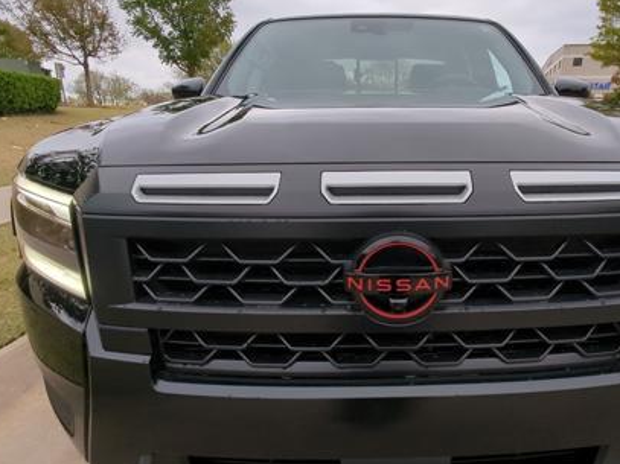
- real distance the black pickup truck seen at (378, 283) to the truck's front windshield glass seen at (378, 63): 168 cm.
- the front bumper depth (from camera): 149 cm.
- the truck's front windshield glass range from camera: 282 cm.
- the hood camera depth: 152 cm.
